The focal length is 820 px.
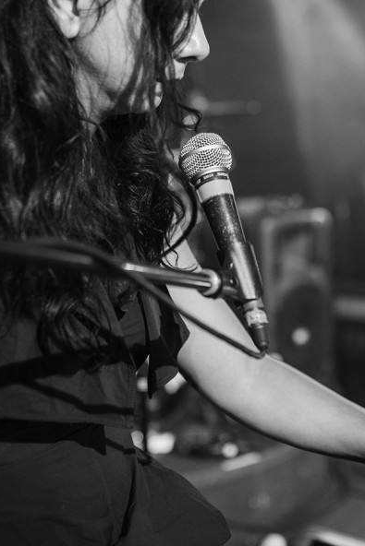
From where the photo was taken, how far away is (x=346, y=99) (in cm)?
868

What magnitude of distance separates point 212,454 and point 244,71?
15.1 feet

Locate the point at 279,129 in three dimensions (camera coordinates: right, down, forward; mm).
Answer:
(1005, -1490, 8424)

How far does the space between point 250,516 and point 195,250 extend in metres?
1.76

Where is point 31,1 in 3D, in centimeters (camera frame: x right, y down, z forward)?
(-26, -48, 144)

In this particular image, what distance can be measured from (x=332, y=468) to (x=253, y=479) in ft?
3.28

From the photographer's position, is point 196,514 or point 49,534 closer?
point 49,534

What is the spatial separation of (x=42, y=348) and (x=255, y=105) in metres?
7.07

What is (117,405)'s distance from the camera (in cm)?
151

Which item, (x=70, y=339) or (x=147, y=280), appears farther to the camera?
(x=70, y=339)

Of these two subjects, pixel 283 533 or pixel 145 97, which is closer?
pixel 145 97

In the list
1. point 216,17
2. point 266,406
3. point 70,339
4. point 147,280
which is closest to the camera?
point 147,280

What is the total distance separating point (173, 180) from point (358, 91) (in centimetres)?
741

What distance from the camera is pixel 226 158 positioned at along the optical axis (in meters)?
1.49

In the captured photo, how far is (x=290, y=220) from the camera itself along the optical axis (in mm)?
5636

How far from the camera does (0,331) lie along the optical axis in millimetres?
1354

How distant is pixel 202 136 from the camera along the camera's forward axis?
1.53 meters

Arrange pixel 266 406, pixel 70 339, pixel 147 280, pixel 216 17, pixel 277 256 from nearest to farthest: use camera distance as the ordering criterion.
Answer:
pixel 147 280, pixel 70 339, pixel 266 406, pixel 277 256, pixel 216 17

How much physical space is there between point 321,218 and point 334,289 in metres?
1.94

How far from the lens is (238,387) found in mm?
1814

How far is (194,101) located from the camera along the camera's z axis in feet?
20.7

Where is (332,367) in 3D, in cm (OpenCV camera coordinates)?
(118, 75, 648)

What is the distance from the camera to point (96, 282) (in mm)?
1501
